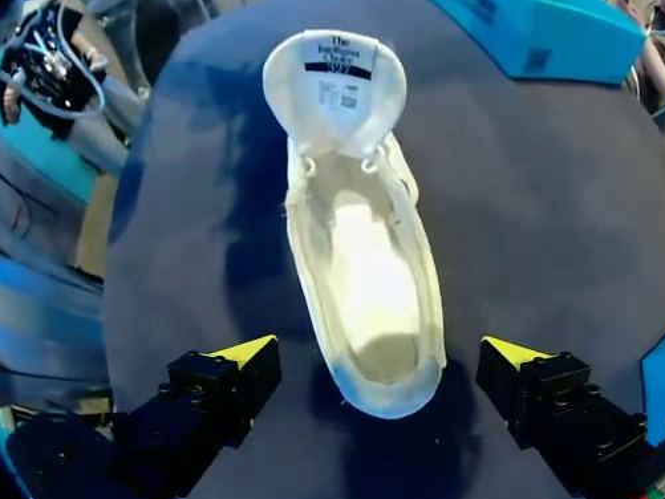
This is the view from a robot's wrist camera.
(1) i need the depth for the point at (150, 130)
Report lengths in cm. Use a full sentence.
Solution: In this image, the depth of the point at (150, 130) is roughly 40 centimetres.
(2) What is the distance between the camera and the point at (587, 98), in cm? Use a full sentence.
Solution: In camera coordinates, the point at (587, 98) has a depth of 25 centimetres.
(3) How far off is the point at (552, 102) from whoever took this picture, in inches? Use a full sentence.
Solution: The point at (552, 102) is at a depth of 10 inches.
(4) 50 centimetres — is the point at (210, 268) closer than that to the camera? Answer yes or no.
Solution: yes
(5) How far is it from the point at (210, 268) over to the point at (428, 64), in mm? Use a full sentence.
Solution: Measured point to point, the point at (210, 268) and the point at (428, 64) are 382 millimetres apart.
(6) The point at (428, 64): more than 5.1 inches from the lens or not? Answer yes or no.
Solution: yes
